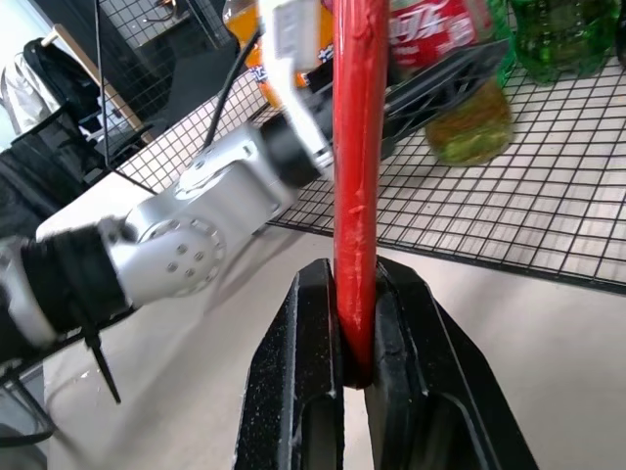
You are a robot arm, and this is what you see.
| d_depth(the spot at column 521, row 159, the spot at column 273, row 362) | 0.166 metres |
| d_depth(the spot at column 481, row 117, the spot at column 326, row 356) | 0.167 metres |
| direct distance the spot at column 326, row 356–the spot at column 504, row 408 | 0.028 metres |
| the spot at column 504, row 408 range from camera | 0.057 metres |
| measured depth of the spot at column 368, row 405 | 0.075 metres |
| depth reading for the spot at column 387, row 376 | 0.061 metres |
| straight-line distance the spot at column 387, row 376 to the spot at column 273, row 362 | 0.019 metres |
